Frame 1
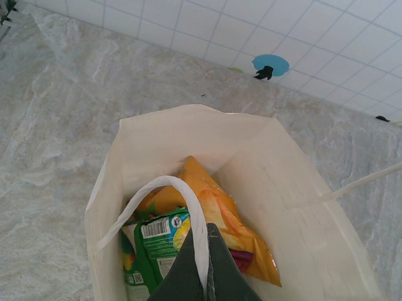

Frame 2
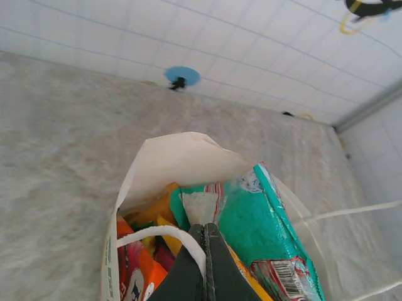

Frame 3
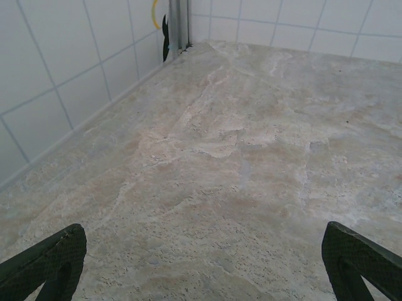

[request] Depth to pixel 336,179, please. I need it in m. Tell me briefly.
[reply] Around 0.210 meters.
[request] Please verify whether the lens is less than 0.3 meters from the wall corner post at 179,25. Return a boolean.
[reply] False
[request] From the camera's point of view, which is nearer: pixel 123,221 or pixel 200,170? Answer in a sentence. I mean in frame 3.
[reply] Pretty sure it's pixel 123,221.
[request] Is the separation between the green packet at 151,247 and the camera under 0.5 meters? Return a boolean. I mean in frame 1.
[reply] True
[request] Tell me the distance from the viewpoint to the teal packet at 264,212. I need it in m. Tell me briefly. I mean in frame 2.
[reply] 0.198 meters.
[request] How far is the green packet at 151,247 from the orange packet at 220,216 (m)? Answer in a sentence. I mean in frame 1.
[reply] It's about 0.086 meters.
